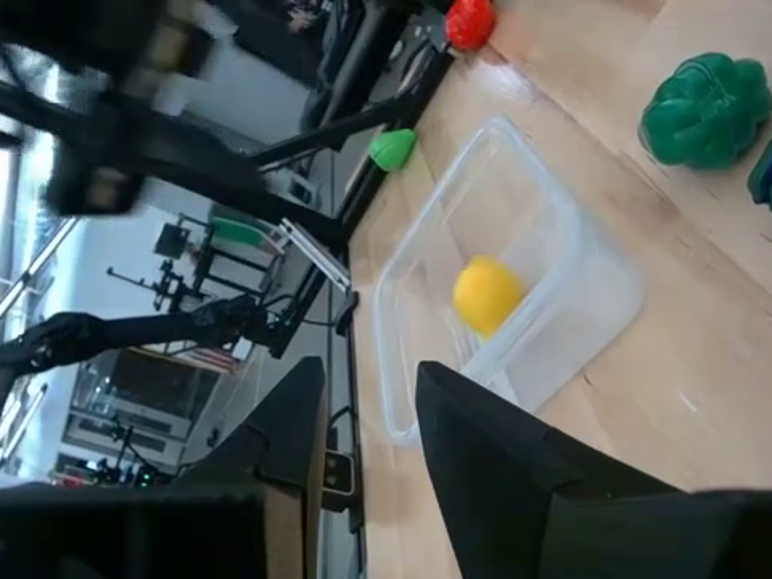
Query: How far to go forward till I'm level with the dark green toy vegetable at (705, 114)? Use inches. Digits only.
Result: 5.5
Query: Tell me whether the hand should shift up or down, as the wrist camera sees it, to point at the dark green toy vegetable at (705, 114).
Result: up
Query: Is the gripper going to be short of the yellow toy lemon at (489, 288) even after moving 5 inches in the direction it points?
Result: yes
Query: The dark green toy vegetable at (705, 114) sideways from the fingers: how far? Use inches. Digits only. Positive means right.
Result: 6.3
Query: You're trying to reach the yellow toy lemon at (489, 288). Move left or right?
Result: right
